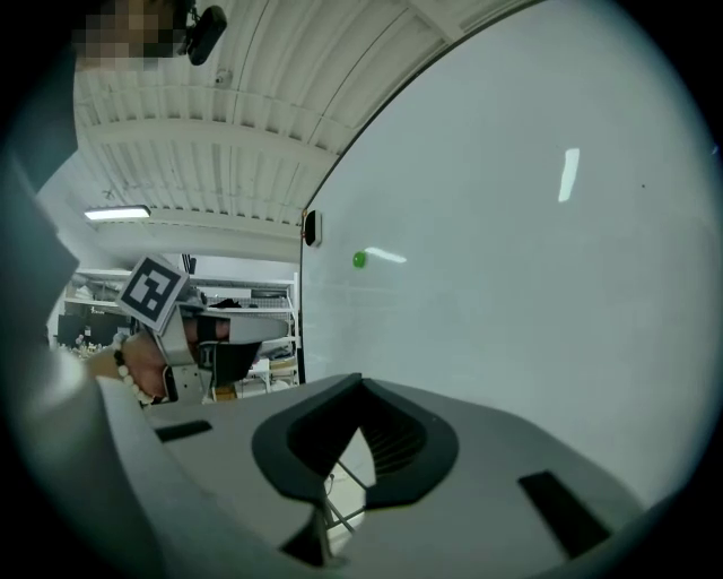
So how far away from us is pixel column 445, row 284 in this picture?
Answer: 18.8 cm
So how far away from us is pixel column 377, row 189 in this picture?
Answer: 30.0 cm
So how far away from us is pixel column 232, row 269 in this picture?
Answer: 321.5 cm
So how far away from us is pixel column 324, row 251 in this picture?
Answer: 47.6 cm
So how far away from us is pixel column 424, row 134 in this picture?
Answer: 21.2 cm
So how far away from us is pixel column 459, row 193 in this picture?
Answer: 17.5 cm
